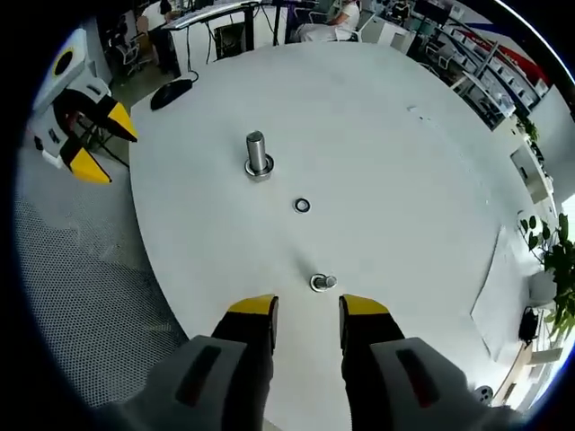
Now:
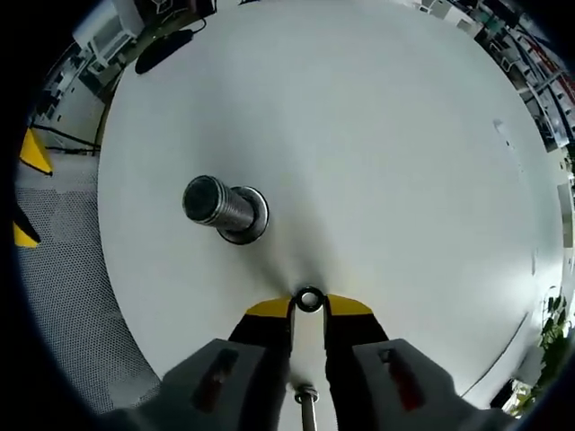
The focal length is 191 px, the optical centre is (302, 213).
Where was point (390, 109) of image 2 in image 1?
[326, 116]
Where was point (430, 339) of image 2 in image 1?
[397, 232]
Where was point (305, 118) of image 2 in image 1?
[281, 127]
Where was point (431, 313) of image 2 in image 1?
[386, 212]
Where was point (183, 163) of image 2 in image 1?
[216, 154]
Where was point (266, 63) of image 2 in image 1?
[253, 102]
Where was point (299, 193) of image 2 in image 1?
[285, 158]
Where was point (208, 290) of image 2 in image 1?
[241, 214]
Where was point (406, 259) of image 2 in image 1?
[352, 181]
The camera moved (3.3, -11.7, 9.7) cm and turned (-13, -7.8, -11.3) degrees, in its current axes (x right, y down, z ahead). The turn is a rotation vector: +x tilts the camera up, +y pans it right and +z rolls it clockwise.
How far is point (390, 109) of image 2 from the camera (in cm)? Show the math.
Match in image 1: (326, 116)
Lens distortion: too large to triangulate
Estimated depth ≈ 14.7 cm
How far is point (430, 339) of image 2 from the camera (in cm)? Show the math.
Match in image 1: (397, 232)
Lens distortion: too large to triangulate
Estimated depth ≈ 11.8 cm
